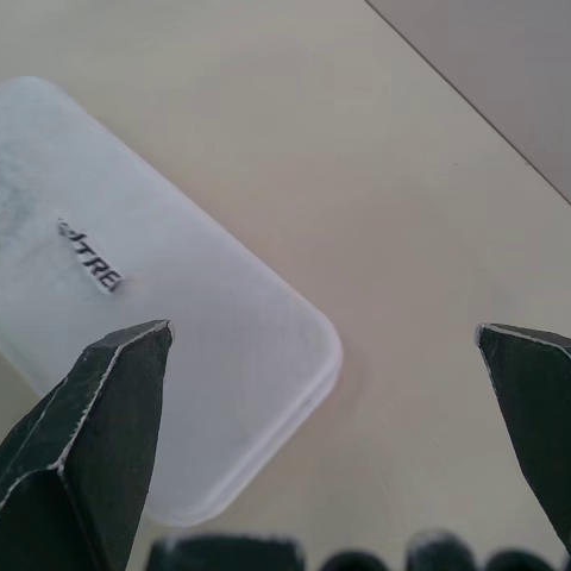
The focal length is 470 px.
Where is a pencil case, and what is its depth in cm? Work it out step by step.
Location: (94, 309)
Edge pixels: (21, 372), (192, 201)
Apparent size = sqrt((192 - 21)^2 + (372 - 201)^2) = 242 px
True size: about 9.8 cm
Depth = focal length * true size / apparent size = 470 * 9.8 / 242 = 19.0 cm
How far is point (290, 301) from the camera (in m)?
0.191
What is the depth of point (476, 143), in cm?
23.8
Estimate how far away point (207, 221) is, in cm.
20.5
